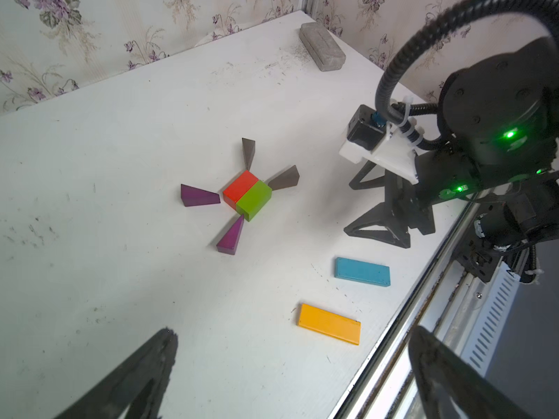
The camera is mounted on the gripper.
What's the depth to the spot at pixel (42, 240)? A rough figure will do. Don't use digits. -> Three hundred sixty millimetres.
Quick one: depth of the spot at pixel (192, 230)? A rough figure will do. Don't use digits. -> Three hundred ninety-one millimetres.
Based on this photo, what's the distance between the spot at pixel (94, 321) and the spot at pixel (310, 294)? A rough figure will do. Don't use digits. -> Two hundred ninety-three millimetres.
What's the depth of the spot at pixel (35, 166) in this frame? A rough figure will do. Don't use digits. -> Four hundred ten millimetres.
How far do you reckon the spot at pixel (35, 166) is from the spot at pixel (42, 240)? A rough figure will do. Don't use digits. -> One hundred thirty-three millimetres.
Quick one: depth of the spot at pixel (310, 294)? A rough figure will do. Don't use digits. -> Three hundred sixty-six millimetres.
